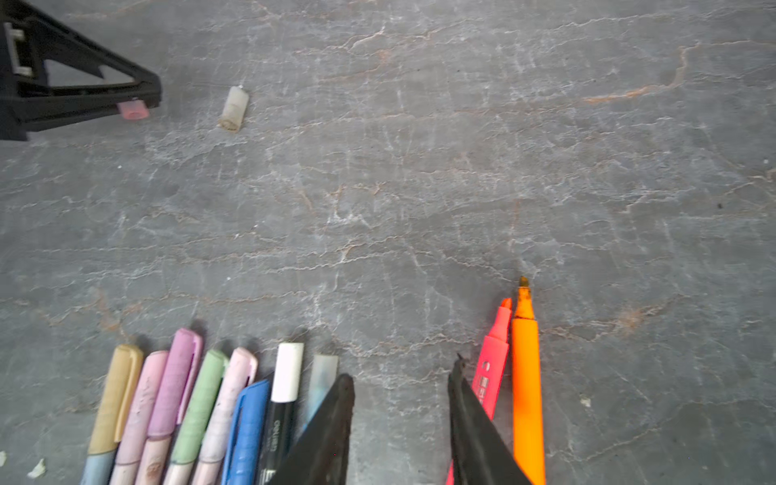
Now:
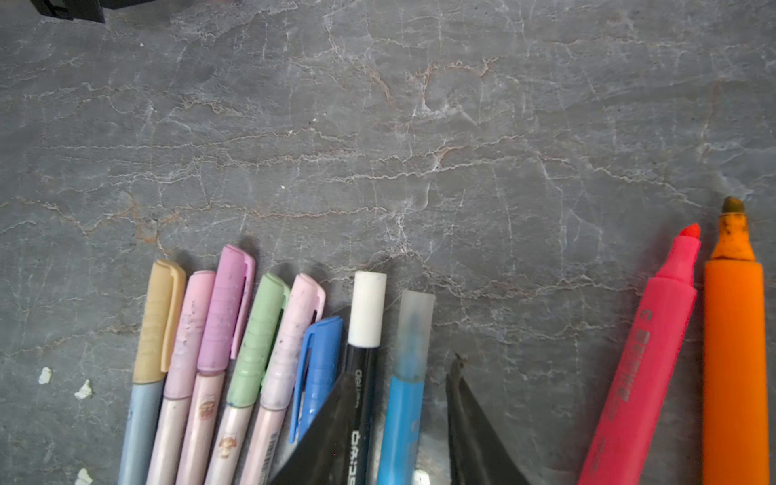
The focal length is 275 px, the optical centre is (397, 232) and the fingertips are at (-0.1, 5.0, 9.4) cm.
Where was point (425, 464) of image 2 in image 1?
out of view
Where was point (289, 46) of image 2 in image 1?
[239, 170]
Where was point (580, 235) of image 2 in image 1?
[438, 305]
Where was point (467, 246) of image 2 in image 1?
[364, 317]
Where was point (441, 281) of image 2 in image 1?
[344, 345]
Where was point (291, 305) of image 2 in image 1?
[229, 374]
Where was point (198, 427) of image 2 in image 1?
out of view
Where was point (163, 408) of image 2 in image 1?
[114, 473]
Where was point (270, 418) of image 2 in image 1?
[207, 469]
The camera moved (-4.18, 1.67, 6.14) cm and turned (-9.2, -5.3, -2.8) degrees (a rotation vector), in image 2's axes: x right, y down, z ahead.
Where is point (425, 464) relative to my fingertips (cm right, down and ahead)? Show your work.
In image 1: out of view, so can't triangulate
Depth by eye ≈ 12.3 cm
Right of the camera ≈ 1.2 cm
Down from the camera ≈ 9.7 cm
Offset = (right, down, depth) - fingertips = (1.2, 9.7, 12.3) - (-0.1, 5.0, 9.4) = (1.3, 4.7, 2.9) cm
Is that point where the fingertips would close? no
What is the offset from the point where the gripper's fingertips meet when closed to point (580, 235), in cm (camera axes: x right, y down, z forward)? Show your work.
In image 1: (438, 305)
Lens distortion: small
Corrected for the turn = (438, 305) rotated by (9.2, 5.3, 2.8) degrees = (460, 263)
Shift in x = 460 - 580 = -120 px
Pixels from centre = 460 - 397 = 63 px
Depth = (focal length * move right - pixels from centre * move ahead) / shift = (275 * (-4.18) - 63 * 6.14) / (-120) = (-1149.5 - 386.82) / (-120) = -1536.32 / (-120) = 12.8 cm
Right of the camera = (x - centre x) * depth / focal length = (580 - 397) * 12.8 / 275 = 8.5 cm
Down from the camera = (y - centre y) * depth / focal length = (235 - 232) * 12.8 / 275 = 0.1 cm
Offset = (right, down, depth) - fingertips = (8.5, 0.1, 12.8) - (-0.1, 5.0, 9.4) = (8.6, -4.9, 3.4) cm
Is that point where the fingertips would close? no
